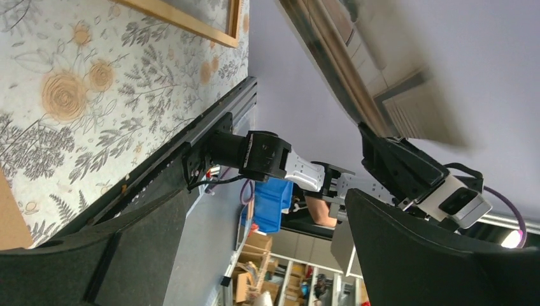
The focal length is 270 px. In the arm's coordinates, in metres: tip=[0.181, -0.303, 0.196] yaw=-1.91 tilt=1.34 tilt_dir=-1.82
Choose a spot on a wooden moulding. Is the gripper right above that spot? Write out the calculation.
Wooden moulding: at (197, 27)
Spot straight below the gripper: left of the picture
Error right in the picture ≈ 0.266 m
Error up in the picture ≈ -0.022 m
Picture right, in the arm's axes = (cos(yaw), sin(yaw)) = (cos(-1.91), sin(-1.91)) = (-0.333, -0.943)
Picture up, in the arm's axes = (-sin(yaw), cos(yaw)) = (0.943, -0.333)
Move = error right * picture right + error up * picture up = 0.266 * (-0.333, -0.943) + (-0.022) * (0.943, -0.333) = (-0.109, -0.244) m
New position = tip + move = (0.181, -0.303) + (-0.109, -0.244) = (0.072, -0.547) m
Distance to move = sqrt((-0.109)^2 + (-0.244)^2) = 0.267 m
Lined up (within 0.02 m)? 0.267 >= 0.02, so no
